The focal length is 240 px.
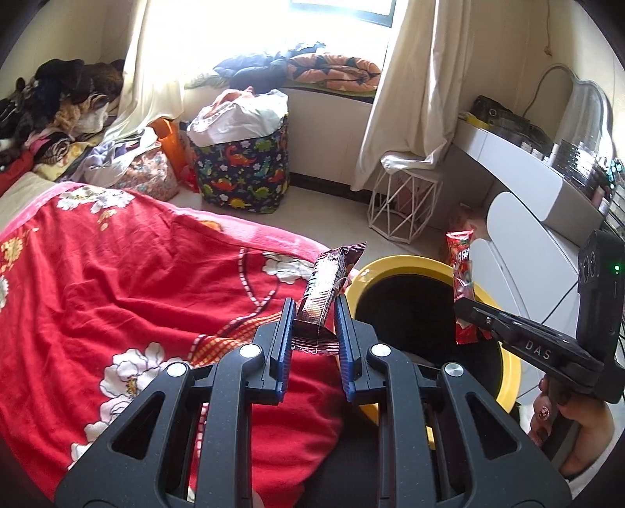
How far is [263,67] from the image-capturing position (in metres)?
1.07

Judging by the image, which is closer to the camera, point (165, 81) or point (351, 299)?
point (351, 299)

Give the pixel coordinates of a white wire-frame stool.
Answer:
[406, 199]

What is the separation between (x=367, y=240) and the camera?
1243mm

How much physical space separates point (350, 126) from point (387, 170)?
1.239ft

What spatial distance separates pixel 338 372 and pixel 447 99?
1.23m

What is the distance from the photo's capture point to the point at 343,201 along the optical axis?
1.50 meters

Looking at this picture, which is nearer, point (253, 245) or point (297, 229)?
point (253, 245)

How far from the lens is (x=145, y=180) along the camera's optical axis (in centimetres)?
103.1

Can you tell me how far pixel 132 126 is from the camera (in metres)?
1.04

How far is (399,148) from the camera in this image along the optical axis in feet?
3.74

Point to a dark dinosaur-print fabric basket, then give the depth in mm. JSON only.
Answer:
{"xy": [244, 167], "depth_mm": 1053}

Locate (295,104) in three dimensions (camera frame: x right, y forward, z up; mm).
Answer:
(-95, 1211, 832)

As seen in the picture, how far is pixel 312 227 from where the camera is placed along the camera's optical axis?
49.76 inches

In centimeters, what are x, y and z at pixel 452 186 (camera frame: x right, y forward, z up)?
(83.3, 122.1, 36.6)

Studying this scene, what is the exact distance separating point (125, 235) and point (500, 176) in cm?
100.6

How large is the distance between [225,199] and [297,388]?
3.789 feet

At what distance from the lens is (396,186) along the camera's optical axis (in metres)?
1.23

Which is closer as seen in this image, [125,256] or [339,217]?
[125,256]
